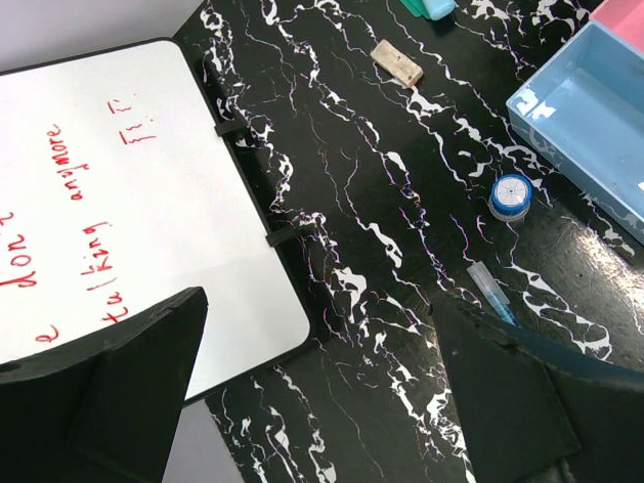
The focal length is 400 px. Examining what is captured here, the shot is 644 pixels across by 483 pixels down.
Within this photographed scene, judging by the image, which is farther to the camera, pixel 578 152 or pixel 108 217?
pixel 108 217

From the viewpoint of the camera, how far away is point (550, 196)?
1.112ft

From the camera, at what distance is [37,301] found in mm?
360

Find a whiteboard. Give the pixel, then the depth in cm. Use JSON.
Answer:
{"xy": [119, 201], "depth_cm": 40.8}

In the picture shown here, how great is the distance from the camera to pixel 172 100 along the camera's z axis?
18.24 inches

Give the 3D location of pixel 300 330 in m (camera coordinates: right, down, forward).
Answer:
(-0.021, 0.085, 0.384)

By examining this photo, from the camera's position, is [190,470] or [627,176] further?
[190,470]

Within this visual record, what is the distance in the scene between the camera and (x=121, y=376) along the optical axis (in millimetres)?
88

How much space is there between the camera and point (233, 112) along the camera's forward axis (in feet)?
1.592

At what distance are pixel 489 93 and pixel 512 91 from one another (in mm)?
19

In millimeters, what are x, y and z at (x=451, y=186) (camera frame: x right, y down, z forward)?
(121, -51, 374)

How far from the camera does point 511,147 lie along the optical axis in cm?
35.5

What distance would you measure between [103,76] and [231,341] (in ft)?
1.132

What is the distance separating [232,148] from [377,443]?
14.24 inches

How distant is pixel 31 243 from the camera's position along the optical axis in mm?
379

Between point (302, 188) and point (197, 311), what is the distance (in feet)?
1.023

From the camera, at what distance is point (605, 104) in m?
0.323

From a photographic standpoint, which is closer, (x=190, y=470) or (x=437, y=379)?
(x=437, y=379)
